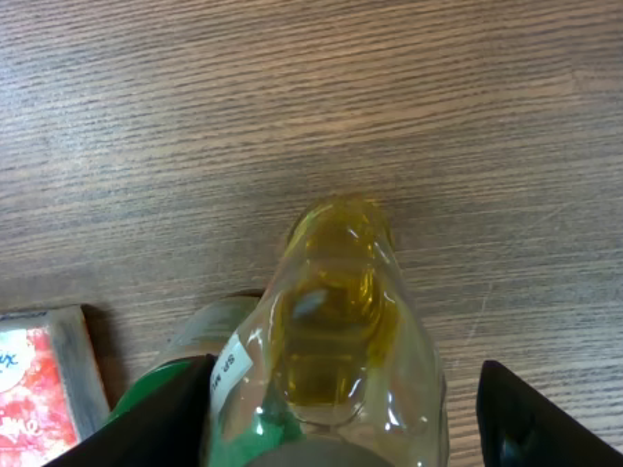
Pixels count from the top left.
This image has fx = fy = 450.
Compute the depth of the red printed packet located at (14, 358) in camera coordinates. (Unit: inches)
7.3 inches.
How far to the side of the end effector does the red printed packet located at (14, 358) lie (inches)?
5.5 inches to the left.
